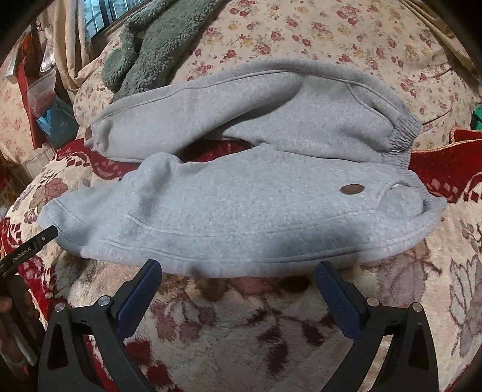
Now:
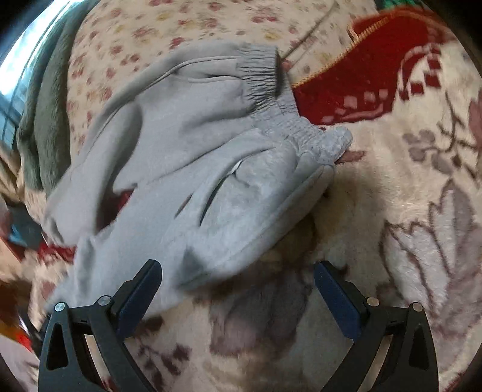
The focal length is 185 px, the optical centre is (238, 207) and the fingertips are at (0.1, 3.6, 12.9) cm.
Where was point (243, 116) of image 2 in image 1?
[377, 151]
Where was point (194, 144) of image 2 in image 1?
[339, 146]
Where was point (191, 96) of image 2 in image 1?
[354, 112]
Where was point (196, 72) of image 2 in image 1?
[367, 98]
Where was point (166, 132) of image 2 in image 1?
[318, 121]
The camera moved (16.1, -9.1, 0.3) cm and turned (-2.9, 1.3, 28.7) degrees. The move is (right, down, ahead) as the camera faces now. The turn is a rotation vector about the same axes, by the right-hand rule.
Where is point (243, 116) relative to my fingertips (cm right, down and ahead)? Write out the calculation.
Same point in image 1: (377, 151)
Lens distortion: too large to triangulate
Depth by eye ≈ 25.0 cm
Right of the camera ≈ 0.7 cm
Down from the camera ≈ -13.3 cm
Offset = (right, down, depth) - fingertips = (0.7, -13.3, 25.0) - (0.1, 3.6, 12.9) = (0.6, -16.9, 12.1) cm
Is that point where the fingertips would close? no
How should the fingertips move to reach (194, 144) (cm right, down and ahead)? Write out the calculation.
Same point in image 1: (339, 146)
Lens distortion: too large to triangulate
Depth by eye ≈ 26.3 cm
Right of the camera ≈ -6.7 cm
Down from the camera ≈ -9.5 cm
Offset = (right, down, depth) - fingertips = (-6.7, -9.5, 26.3) - (0.1, 3.6, 12.9) = (-6.8, -13.1, 13.4) cm
Is that point where the fingertips would close? no
